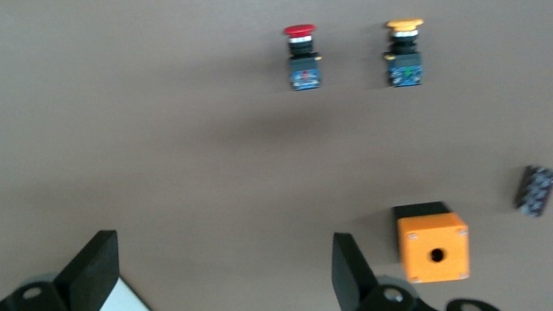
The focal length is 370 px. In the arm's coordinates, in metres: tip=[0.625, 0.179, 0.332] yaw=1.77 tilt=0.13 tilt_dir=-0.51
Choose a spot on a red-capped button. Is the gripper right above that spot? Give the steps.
Red-capped button: at (298, 31)
Where the gripper would land: (264, 99)
Gap right in the picture ≈ 0.042 m
Gap up in the picture ≈ 0.088 m
Picture right, in the arm's axes = (cos(yaw), sin(yaw)) = (cos(1.77), sin(1.77)) = (-0.198, 0.980)
Picture up, in the arm's axes = (-sin(yaw), cos(yaw)) = (-0.980, -0.198)
Move = gap right × picture right + gap up × picture up = 0.042 × (-0.198, 0.980) + 0.088 × (-0.980, -0.198) = (-0.095, 0.024) m
New position = tip + move = (0.625, 0.179) + (-0.095, 0.024) = (0.530, 0.203) m
Length of the move = √((-0.095)² + 0.024²) = 0.098 m
Lined up (within 0.02 m)? 0.098 ≥ 0.02, so no
